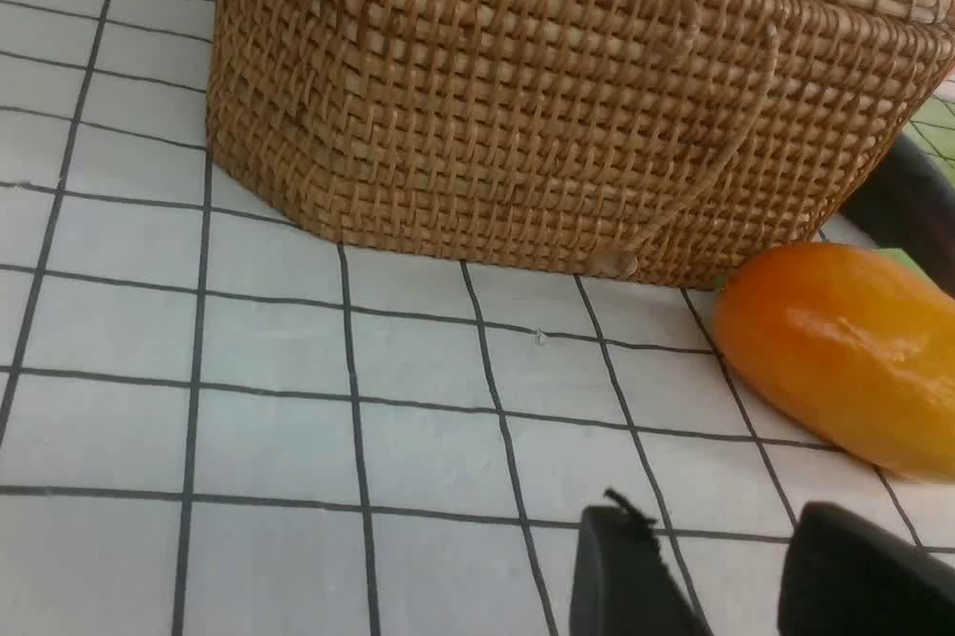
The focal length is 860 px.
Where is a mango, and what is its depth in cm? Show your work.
Pixel: (852, 359)
Opposite edges: (819, 437), (923, 272)
Size in the image = √((923 − 819)² + (437 − 272)²) = 195 px
Physical size ≈ 6.6 cm
Distance from the camera = focal length × physical size / size in the image = 860 × 6.6 / 195 = 29.1 cm
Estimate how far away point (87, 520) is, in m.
0.221
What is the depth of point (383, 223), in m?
0.305
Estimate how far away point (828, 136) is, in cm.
29.2
